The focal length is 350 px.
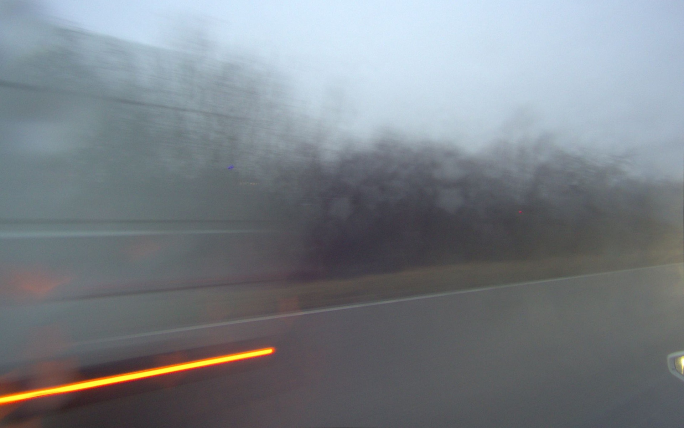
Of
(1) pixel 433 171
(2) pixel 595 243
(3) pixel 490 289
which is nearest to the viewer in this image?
(3) pixel 490 289

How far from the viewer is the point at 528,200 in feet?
59.1

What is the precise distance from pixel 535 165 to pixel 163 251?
2033 cm

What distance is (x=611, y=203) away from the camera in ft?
69.5

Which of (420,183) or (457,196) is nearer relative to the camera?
(420,183)

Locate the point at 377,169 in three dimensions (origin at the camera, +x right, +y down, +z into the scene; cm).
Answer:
(25, -35, 268)

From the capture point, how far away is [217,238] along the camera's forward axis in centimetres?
206

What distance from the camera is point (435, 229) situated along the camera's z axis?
13.3 metres

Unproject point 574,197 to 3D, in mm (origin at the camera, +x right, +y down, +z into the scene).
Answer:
(12584, -1018, 19225)

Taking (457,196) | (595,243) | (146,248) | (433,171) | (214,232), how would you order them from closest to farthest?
(146,248), (214,232), (433,171), (457,196), (595,243)

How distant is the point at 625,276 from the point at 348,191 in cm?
989

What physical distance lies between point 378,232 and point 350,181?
0.42m

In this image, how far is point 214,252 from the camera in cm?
205

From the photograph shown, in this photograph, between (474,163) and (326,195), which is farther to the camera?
(474,163)

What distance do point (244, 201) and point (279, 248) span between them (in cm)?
35

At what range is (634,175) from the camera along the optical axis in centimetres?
2387

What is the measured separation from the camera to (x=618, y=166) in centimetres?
2144

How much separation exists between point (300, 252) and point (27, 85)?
1621 millimetres

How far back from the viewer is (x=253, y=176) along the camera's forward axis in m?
2.20

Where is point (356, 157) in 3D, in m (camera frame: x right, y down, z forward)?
(0.09, -0.43, 2.61)

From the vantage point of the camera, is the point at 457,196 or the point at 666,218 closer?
the point at 457,196

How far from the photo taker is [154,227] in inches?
73.8

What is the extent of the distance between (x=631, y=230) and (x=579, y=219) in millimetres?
5735
